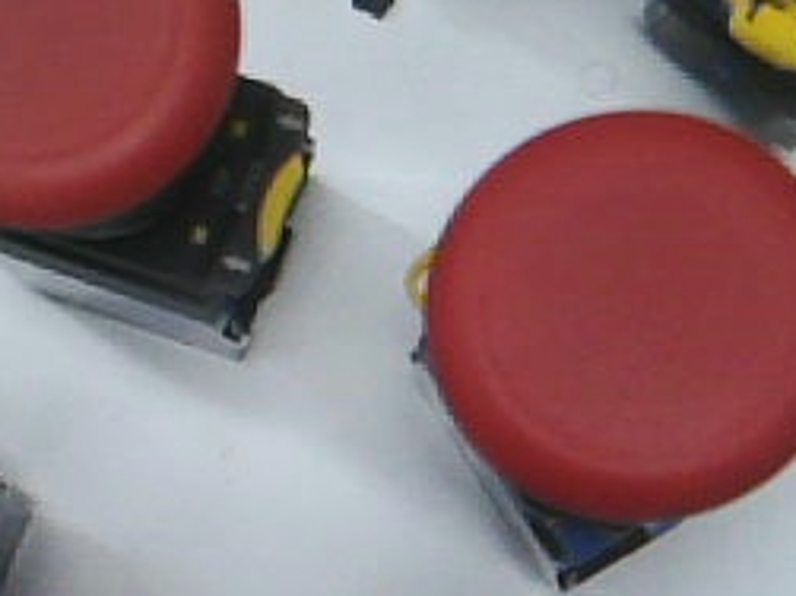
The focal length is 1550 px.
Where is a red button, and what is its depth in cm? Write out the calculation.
Position in the image: (639, 277)
Opposite edges: (639, 115), (639, 521)
Size in pixels = 521 - 115 = 406 px
Physical size ≈ 3.7 cm
Depth = focal length × physical size / size in pixels = 1550 × 3.7 / 406 = 14.1 cm
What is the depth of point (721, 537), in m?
0.21
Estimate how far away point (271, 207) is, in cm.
18.3
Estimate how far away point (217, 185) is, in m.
0.18
